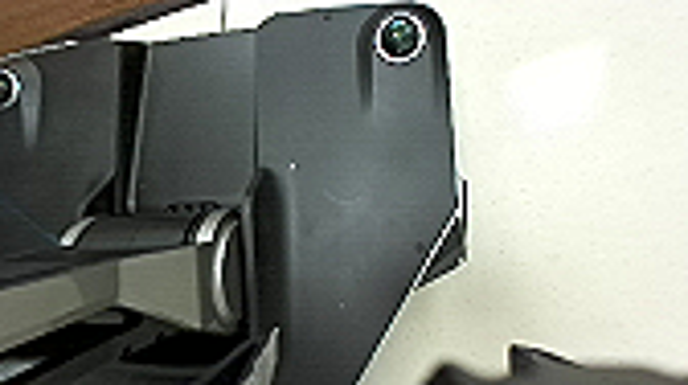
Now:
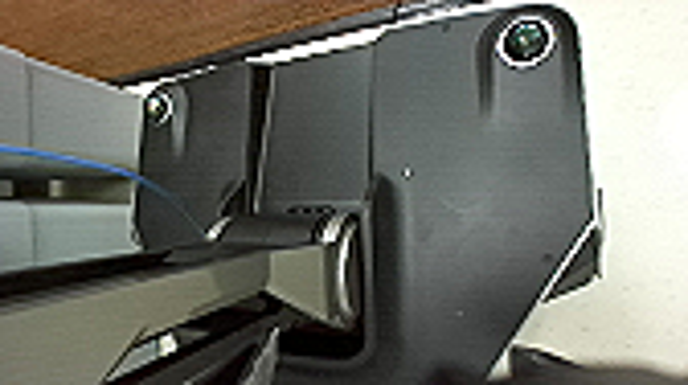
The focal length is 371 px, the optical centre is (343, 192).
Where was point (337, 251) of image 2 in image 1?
[214, 252]
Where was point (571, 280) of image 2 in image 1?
[442, 264]
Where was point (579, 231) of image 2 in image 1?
[446, 219]
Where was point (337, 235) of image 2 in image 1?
[214, 234]
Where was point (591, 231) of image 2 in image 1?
[456, 218]
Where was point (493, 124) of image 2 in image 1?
[372, 119]
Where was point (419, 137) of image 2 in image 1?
[303, 129]
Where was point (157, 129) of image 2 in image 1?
[2, 112]
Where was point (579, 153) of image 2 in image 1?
[445, 148]
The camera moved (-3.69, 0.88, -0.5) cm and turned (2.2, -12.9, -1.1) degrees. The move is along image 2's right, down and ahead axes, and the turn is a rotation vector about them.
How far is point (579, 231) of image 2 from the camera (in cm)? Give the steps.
Same point in image 1: (446, 219)
Lens distortion: small
Without the rotation = (446, 219) rotated by (-2.2, 12.9, 1.1) degrees = (544, 240)
Parallax in x = 544 - 579 = -35 px
Pixels from centre = 544 - 343 = 201 px
Depth = (focal length · move right - pixels from centre · move ahead) / parallax = (371 · (-3.69) - 201 · (-0.5)) / (-35) = (-1368.99 - (-100.5)) / (-35) = -1268.49 / (-35) = 36.2 cm
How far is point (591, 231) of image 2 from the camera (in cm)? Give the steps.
Same point in image 1: (456, 218)
Lens distortion: small
Without the rotation = (456, 218) rotated by (-2.2, 12.9, 1.1) degrees = (556, 239)
Parallax in x = 556 - 591 = -35 px
Pixels from centre = 556 - 343 = 213 px
Depth = (focal length · move right - pixels from centre · move ahead) / parallax = (371 · (-3.69) - 213 · (-0.5)) / (-35) = (-1368.99 - (-106.5)) / (-35) = -1262.49 / (-35) = 36.1 cm
